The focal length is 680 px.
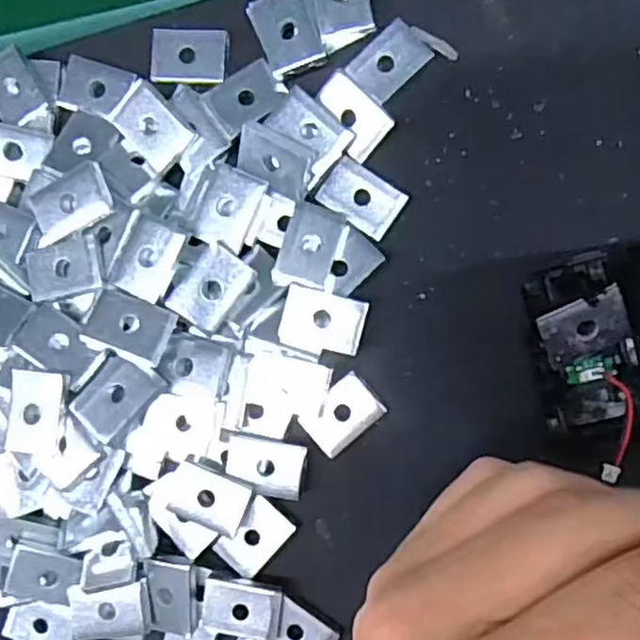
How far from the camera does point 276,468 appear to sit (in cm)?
24.5

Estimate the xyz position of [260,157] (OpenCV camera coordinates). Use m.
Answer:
(-0.021, -0.058, 0.243)

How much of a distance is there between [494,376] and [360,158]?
9.1 cm

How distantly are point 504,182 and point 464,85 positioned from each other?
0.123 ft

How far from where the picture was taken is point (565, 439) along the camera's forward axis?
233mm

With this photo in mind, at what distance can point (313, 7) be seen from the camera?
0.239m

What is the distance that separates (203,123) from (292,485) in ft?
0.438

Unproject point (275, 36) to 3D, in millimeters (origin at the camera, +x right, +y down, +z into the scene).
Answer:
(-16, -100, 242)

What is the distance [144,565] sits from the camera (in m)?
0.251

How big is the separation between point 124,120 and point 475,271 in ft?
0.450

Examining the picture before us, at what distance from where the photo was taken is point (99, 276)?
23.7 centimetres

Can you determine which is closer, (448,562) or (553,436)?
(448,562)

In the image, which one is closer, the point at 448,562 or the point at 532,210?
the point at 448,562

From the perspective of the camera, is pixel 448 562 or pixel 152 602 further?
pixel 152 602

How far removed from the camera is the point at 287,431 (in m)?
0.250

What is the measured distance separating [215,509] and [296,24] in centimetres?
17.4

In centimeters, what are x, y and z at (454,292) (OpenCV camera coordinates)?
(4.8, -1.0, 24.5)

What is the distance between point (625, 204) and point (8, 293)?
0.218 meters

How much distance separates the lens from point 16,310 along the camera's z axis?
239 millimetres

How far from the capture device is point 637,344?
23.2 centimetres

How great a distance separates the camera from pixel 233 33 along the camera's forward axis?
0.827 ft
